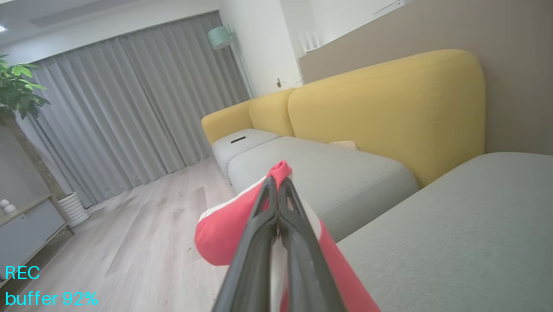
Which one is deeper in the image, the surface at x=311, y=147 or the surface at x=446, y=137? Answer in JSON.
{"answer": "surface at x=311, y=147"}

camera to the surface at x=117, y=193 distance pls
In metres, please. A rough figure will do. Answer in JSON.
{"answer_m": 3.3}

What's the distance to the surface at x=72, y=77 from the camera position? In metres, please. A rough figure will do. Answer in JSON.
{"answer_m": 2.8}

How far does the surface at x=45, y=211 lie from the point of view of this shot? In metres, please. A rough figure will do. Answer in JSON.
{"answer_m": 1.9}

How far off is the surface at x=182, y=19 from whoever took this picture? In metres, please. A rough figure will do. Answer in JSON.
{"answer_m": 3.1}

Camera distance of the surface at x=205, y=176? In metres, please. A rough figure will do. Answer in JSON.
{"answer_m": 2.6}

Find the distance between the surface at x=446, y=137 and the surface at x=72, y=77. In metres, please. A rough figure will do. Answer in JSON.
{"answer_m": 4.1}

